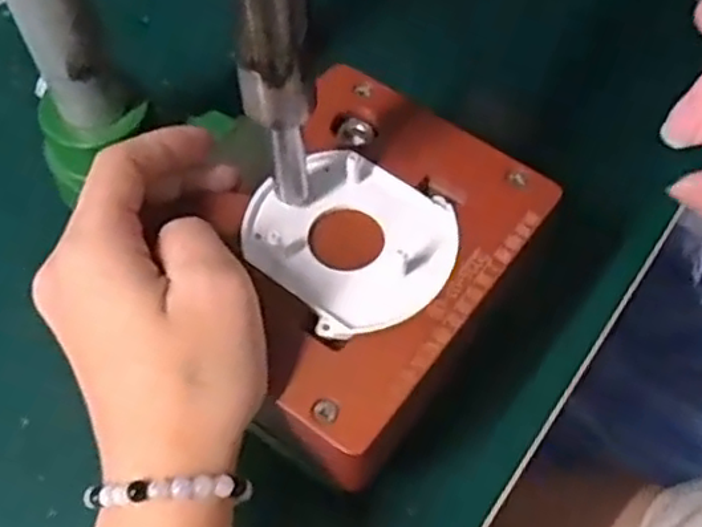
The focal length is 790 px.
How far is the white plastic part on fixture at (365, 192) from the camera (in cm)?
26.4
